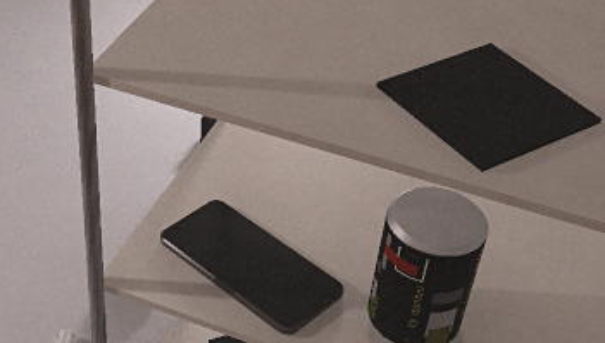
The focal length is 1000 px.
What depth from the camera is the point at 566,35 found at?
771 millimetres

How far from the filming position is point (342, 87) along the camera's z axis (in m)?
0.69

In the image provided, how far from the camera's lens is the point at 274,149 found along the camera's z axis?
96.9 centimetres

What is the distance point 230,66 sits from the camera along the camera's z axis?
0.70m

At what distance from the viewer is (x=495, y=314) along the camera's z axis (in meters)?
0.83

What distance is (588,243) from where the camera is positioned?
0.91 metres

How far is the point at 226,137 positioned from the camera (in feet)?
3.20
